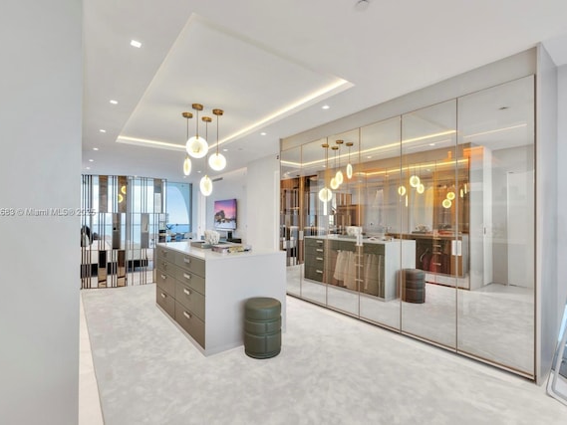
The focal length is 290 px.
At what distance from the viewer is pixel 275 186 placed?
254 inches

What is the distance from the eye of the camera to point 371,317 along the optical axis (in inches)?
156

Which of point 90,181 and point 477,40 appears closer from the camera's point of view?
point 477,40

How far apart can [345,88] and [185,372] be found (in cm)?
342

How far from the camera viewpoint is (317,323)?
12.6ft

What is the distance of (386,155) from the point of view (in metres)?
3.87

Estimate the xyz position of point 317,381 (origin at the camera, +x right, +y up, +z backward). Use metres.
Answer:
(0.29, -1.45, -2.45)

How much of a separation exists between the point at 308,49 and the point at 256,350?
9.56 ft

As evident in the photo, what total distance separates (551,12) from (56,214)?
3.42m

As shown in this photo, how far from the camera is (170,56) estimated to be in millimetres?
2923

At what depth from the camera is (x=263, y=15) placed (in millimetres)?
2135

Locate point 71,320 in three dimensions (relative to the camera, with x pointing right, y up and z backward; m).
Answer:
(-1.05, -0.54, -1.44)

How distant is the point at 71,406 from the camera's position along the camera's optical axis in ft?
4.73

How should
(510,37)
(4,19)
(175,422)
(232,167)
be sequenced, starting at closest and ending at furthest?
(4,19) → (175,422) → (510,37) → (232,167)

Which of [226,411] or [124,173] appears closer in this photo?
[226,411]

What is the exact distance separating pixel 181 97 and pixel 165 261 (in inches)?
90.1

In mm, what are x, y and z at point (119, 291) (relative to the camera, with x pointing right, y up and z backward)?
(-3157, -1512, -5548)

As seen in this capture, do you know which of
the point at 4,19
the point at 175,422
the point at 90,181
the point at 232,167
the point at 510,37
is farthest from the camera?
the point at 232,167

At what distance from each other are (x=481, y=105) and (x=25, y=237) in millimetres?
3726

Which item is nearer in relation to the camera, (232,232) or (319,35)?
(319,35)

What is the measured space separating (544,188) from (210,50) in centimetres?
330

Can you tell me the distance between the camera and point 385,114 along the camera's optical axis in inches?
148

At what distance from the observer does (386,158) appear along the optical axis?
389 centimetres
